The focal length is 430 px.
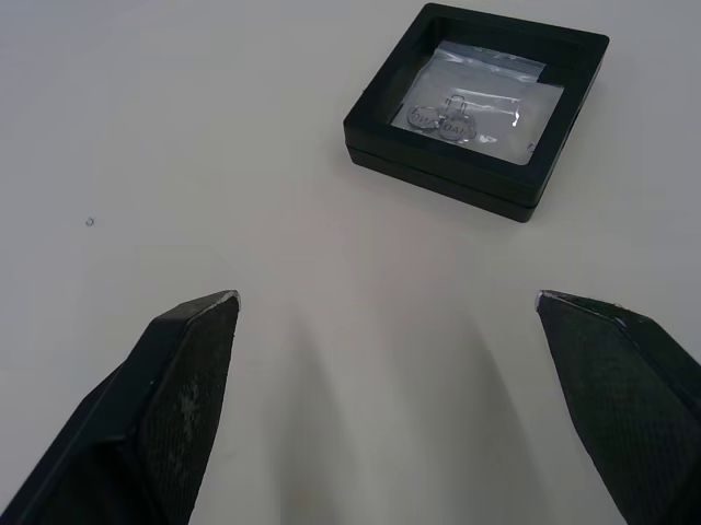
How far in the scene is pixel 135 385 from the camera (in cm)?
6.1

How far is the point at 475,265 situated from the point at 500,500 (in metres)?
0.066

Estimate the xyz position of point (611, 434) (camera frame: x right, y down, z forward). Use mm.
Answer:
(44, 30, 72)

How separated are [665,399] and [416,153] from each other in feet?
0.333

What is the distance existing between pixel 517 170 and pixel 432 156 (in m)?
0.027

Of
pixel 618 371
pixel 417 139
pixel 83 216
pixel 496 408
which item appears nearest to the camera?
pixel 618 371

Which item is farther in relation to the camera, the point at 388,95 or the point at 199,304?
the point at 388,95

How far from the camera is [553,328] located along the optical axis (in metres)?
0.093

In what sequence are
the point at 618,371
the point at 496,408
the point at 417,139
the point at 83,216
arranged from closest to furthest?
1. the point at 618,371
2. the point at 496,408
3. the point at 417,139
4. the point at 83,216

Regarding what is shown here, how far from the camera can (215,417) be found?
8.4 centimetres

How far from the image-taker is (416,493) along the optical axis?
11.1 centimetres

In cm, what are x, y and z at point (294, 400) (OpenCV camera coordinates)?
(-1.7, 4.1, 12.7)

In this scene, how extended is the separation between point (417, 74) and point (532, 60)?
4.3cm

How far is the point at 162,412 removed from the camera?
6.1 centimetres

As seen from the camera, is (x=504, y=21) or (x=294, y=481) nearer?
(x=294, y=481)

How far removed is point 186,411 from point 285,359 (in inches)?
2.54

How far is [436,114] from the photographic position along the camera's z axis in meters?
0.161

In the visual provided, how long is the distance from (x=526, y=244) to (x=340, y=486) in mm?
91

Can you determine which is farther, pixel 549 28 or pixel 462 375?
pixel 549 28

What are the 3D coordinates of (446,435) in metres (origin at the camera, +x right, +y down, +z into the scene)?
(0.026, 0.047, 0.116)

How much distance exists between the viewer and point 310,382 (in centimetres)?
12.9

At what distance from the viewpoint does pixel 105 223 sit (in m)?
0.173

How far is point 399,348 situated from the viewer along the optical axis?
0.423ft
